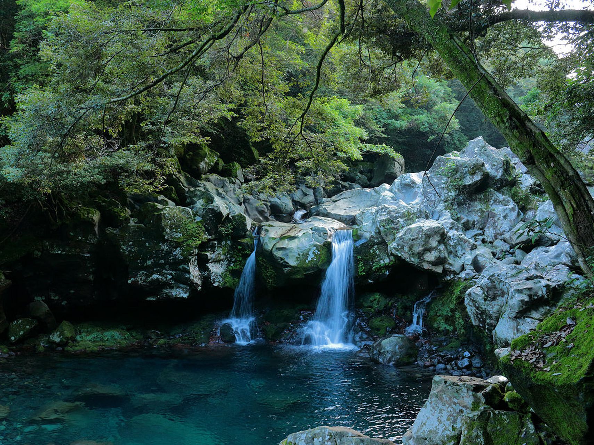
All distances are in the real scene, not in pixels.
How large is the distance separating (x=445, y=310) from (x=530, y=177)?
7028 mm

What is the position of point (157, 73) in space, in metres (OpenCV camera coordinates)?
(-2.53, -2.71, 6.94)

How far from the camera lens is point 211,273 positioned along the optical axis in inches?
522

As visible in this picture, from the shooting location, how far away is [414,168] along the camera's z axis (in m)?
27.8

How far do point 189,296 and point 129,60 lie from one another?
8.17 meters

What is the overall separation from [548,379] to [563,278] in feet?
21.3

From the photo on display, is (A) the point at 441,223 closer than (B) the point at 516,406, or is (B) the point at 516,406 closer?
(B) the point at 516,406

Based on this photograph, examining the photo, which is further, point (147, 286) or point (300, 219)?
point (300, 219)

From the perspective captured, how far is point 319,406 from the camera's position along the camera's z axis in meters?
7.95

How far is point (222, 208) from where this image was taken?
13783 millimetres

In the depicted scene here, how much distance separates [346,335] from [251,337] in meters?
3.20

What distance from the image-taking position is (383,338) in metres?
11.1

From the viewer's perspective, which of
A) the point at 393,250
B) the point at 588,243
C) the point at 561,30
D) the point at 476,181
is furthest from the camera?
the point at 476,181

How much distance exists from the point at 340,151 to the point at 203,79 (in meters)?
5.23

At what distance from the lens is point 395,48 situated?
26.8ft

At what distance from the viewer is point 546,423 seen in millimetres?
3538

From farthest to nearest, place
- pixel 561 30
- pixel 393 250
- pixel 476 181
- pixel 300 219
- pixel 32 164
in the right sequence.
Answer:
pixel 300 219 > pixel 476 181 > pixel 393 250 > pixel 32 164 > pixel 561 30

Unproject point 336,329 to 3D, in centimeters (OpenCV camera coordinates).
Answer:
(130, 356, 1289)

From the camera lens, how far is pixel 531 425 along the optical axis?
3.86 metres

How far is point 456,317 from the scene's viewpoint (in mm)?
11231

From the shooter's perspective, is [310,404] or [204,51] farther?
[310,404]

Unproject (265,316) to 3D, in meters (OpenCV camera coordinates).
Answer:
(-1.14, 3.36, 13.82)

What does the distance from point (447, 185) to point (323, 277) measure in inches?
245
